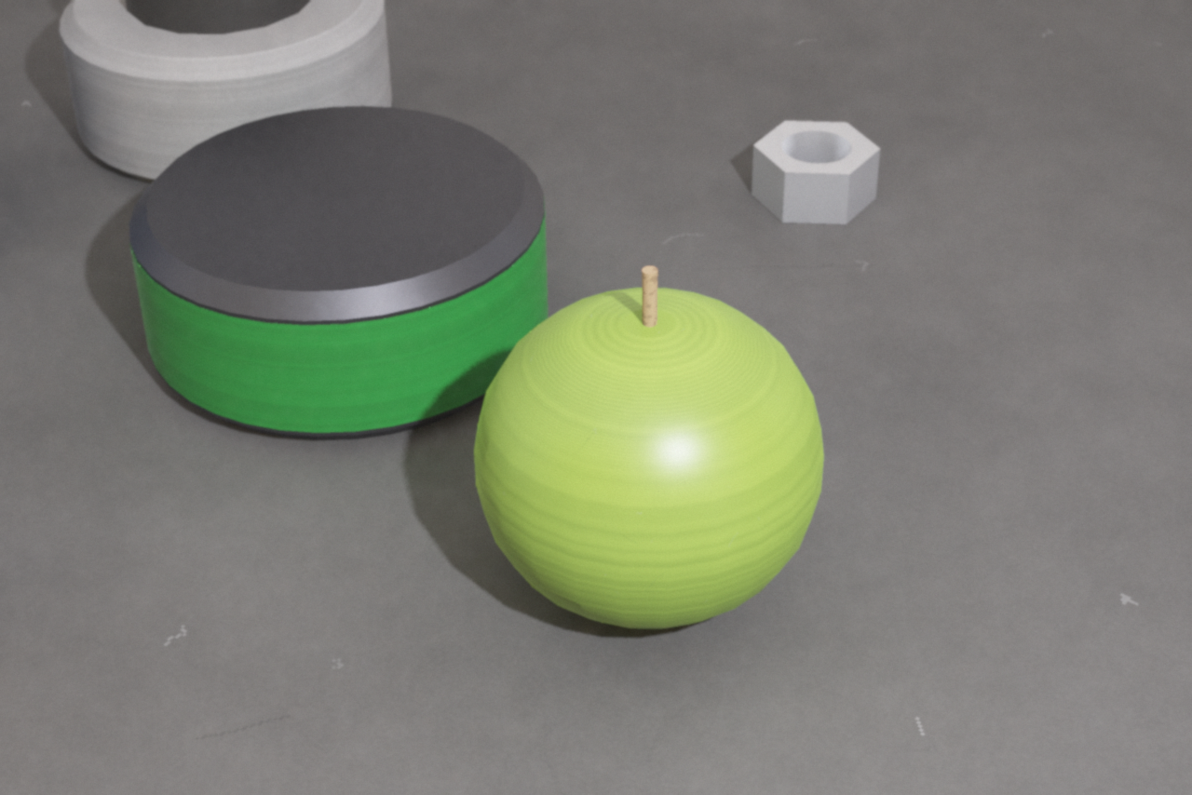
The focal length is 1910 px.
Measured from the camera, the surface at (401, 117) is 41.8 cm away.
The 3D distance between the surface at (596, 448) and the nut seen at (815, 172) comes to 15.9 cm.
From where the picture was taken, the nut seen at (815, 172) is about 44.0 cm away.
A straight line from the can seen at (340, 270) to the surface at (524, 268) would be 3.8 cm long.
